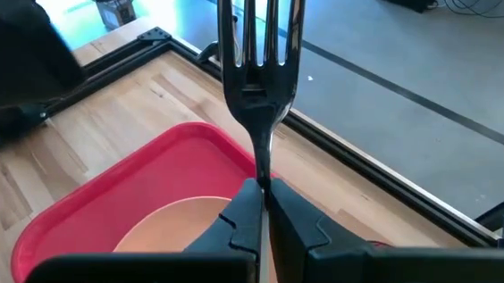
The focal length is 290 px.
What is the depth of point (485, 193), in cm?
137.3
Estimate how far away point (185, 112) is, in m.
0.570
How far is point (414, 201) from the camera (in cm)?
42.4
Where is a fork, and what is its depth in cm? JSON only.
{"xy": [260, 86], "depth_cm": 10.3}
